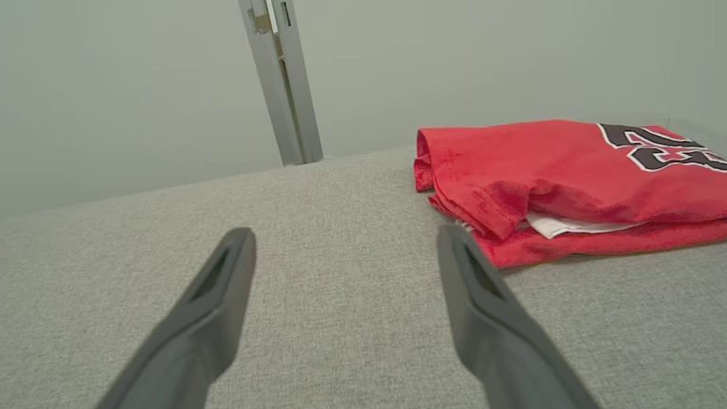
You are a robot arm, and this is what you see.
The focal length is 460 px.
What distance is the surface at 354,390 from the camera at?
(1) 441 mm
(2) 234 mm
(3) 124 mm
(2) 234 mm
The surface at 630,234 or the surface at 225,12, which one's closer?
(1) the surface at 630,234
(2) the surface at 225,12
(1) the surface at 630,234
Is the surface at 596,208 in front of the surface at 681,319, as seen from the camera?
(1) No
(2) Yes
(1) No
Which one is farther, camera-wise: the surface at 611,400 or the surface at 331,327?
(1) the surface at 611,400
(2) the surface at 331,327
(2) the surface at 331,327
